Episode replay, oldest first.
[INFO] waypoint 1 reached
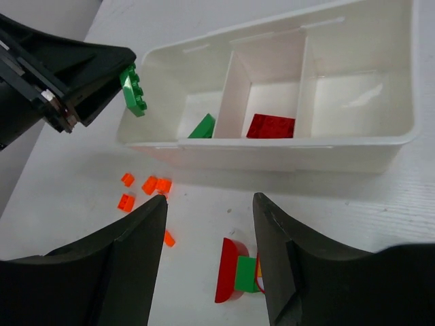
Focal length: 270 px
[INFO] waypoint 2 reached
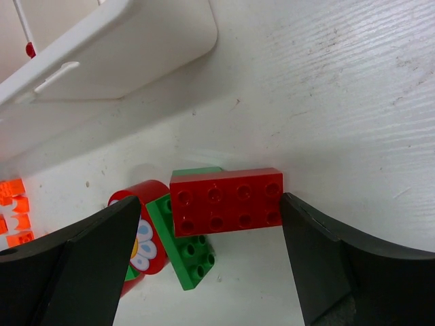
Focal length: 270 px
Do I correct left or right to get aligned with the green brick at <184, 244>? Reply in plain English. Left for the green brick at <184, 244>.
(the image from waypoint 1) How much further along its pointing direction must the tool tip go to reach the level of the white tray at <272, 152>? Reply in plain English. 8.4 cm ahead.
